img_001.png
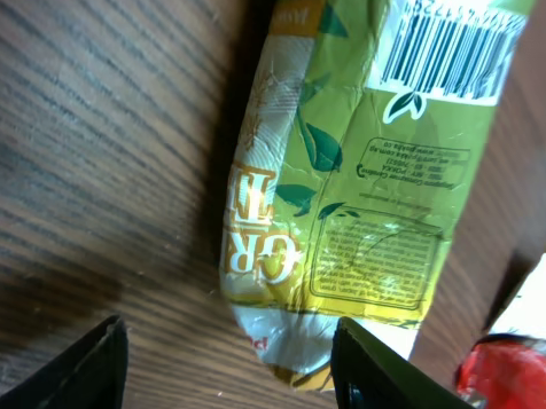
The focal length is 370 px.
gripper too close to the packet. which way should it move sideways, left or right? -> left
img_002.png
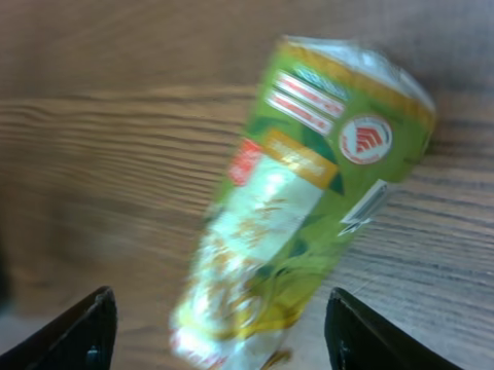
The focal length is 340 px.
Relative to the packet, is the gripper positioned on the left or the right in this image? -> left
